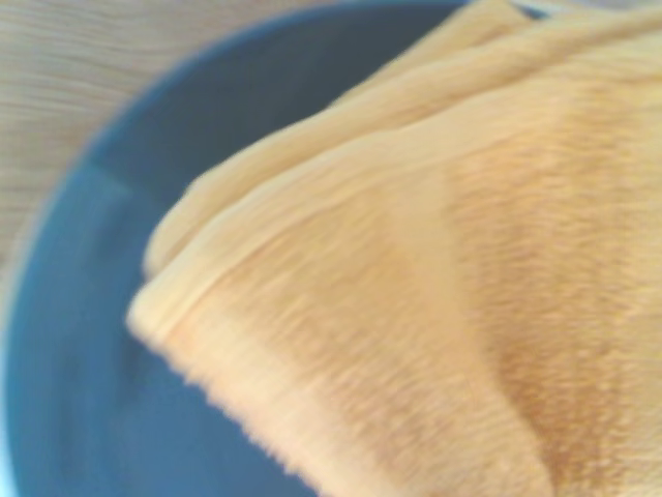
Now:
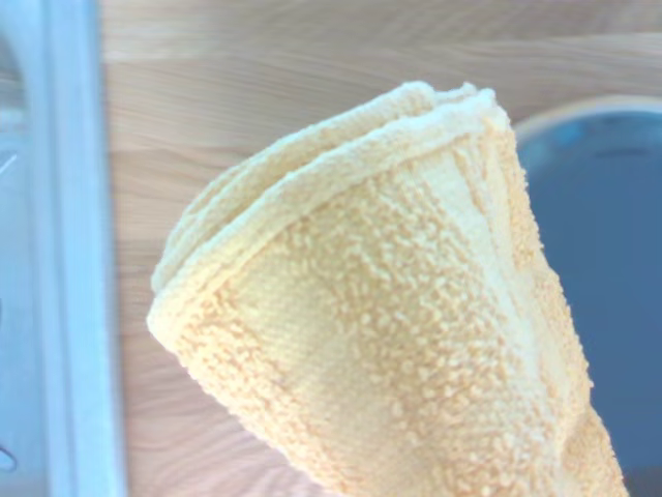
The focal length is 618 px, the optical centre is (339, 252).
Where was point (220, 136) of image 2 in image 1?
out of view
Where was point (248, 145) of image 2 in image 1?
out of view
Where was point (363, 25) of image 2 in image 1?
out of view
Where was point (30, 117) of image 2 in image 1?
out of view
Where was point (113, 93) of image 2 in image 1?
out of view
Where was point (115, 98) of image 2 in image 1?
out of view
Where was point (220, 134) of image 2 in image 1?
out of view
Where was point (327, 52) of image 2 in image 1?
out of view
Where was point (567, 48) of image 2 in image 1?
out of view
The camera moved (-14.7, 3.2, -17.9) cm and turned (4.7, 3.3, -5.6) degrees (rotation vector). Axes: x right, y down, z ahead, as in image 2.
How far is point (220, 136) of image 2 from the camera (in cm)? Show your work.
Match in image 1: out of view, so can't triangulate
Estimated depth ≈ 35.6 cm
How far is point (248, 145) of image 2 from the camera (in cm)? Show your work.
Match in image 1: out of view, so can't triangulate
Estimated depth ≈ 35.6 cm
